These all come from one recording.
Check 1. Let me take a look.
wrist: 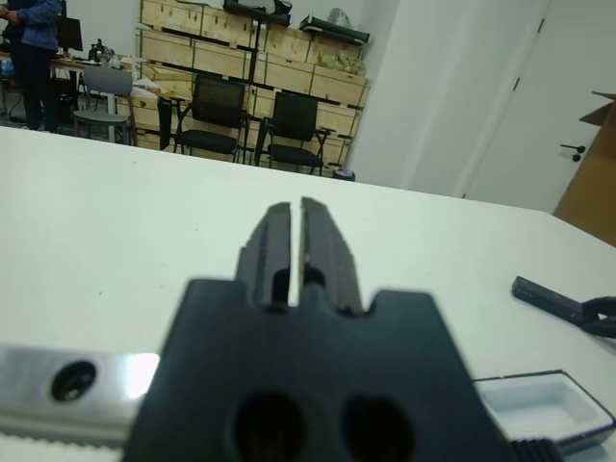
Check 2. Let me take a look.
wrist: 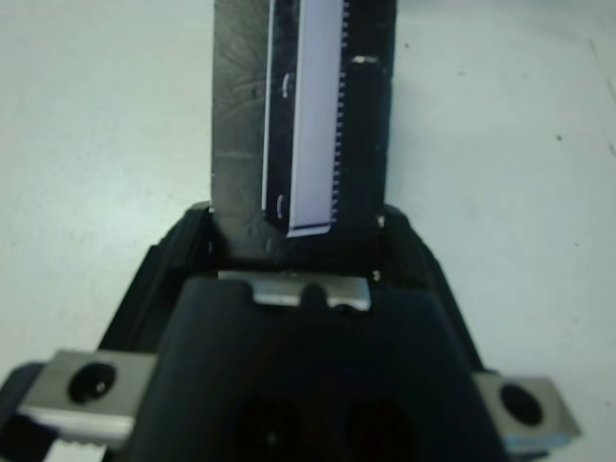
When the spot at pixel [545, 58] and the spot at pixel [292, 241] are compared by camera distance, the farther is the spot at pixel [545, 58].
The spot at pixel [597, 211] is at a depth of 0.12m.
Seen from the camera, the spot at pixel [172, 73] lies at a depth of 0.12m.
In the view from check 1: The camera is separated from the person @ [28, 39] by 1.93m.
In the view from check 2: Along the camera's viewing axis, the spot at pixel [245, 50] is 0.08m out.
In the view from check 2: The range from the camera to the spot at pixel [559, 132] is 0.13m.
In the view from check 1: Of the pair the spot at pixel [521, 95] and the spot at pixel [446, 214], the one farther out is the spot at pixel [521, 95].
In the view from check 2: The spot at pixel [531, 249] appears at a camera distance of 0.12m.
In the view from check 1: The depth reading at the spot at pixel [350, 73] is 2.80m.
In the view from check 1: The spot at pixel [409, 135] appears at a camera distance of 2.65m.
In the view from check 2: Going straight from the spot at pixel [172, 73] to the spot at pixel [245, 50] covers 0.06m.
